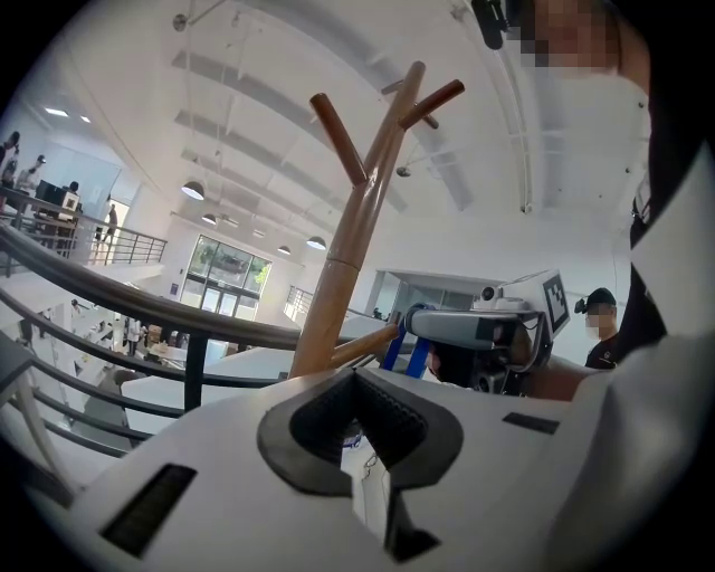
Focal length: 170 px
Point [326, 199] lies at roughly 407 cm from the camera.
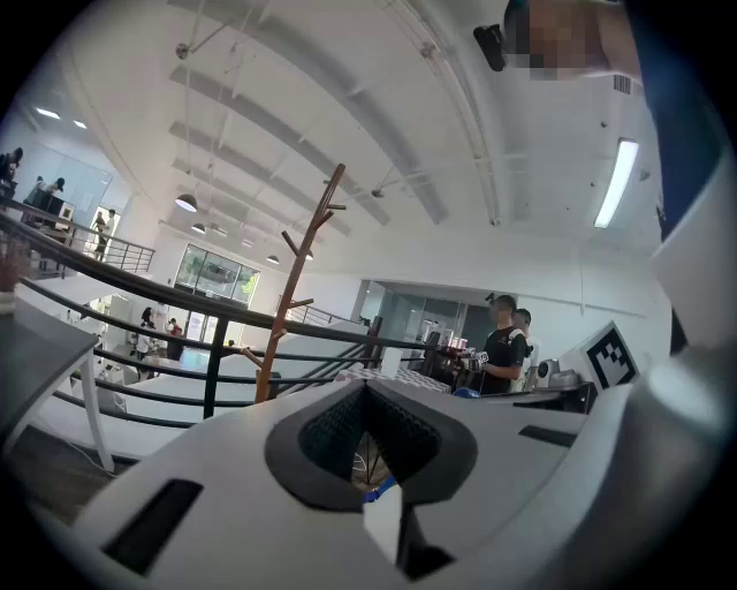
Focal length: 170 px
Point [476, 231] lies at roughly 307 cm from the camera.
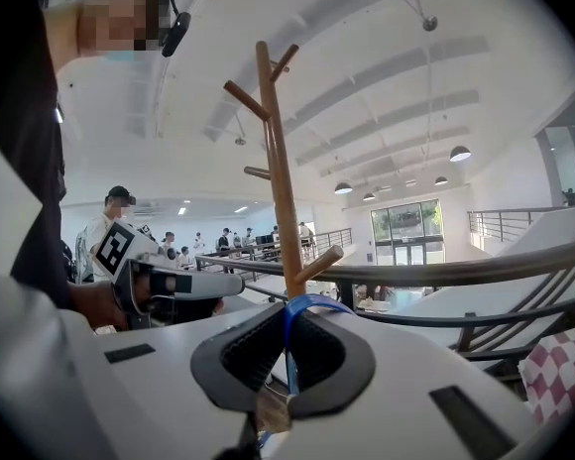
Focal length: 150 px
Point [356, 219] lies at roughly 601 cm from the camera.
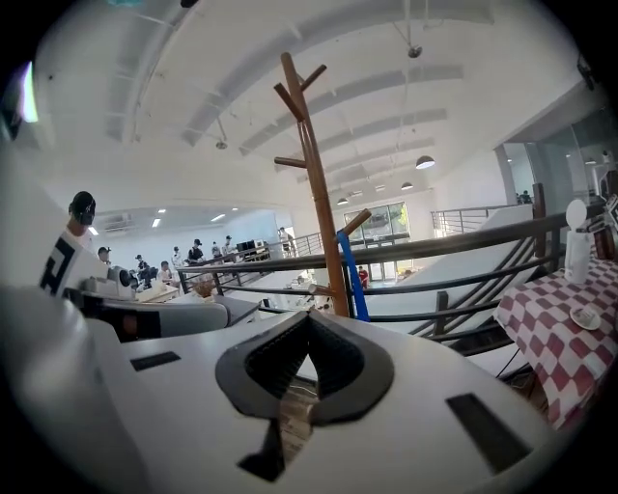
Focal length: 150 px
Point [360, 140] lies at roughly 367 cm from the camera.
